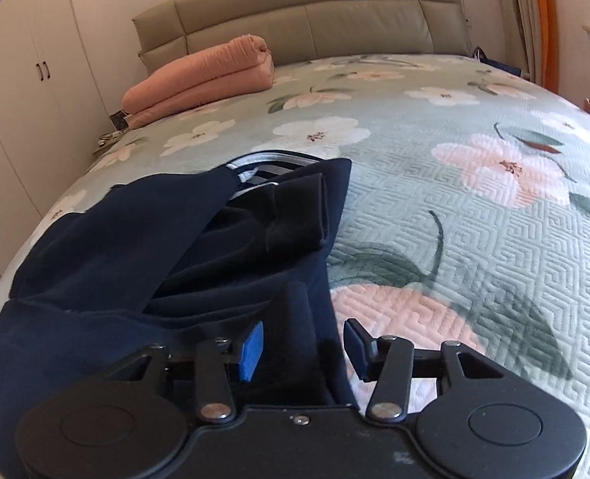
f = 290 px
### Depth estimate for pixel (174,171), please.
0.500 metres

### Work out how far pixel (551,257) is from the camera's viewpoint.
0.192 metres

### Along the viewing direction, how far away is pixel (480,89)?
0.658 metres

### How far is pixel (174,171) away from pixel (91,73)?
1.865 metres

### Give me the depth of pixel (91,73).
1.431 metres

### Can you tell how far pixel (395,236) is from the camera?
0.259 metres

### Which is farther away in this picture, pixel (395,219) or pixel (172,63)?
pixel (172,63)

